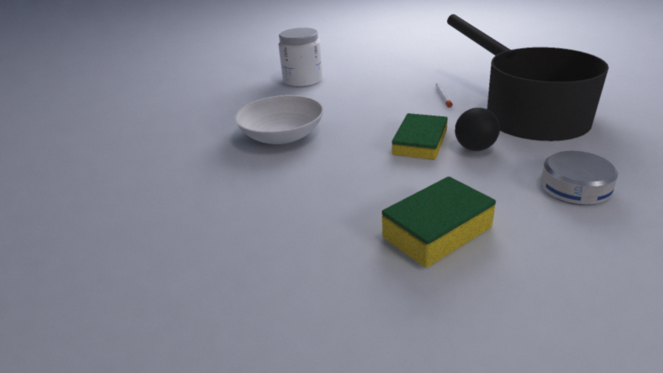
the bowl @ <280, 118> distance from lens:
84 centimetres
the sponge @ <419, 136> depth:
71 centimetres
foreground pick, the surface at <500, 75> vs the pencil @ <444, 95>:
the surface at <500, 75>
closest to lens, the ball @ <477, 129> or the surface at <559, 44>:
the ball @ <477, 129>
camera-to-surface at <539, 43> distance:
113 centimetres
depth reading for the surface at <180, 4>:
183 centimetres
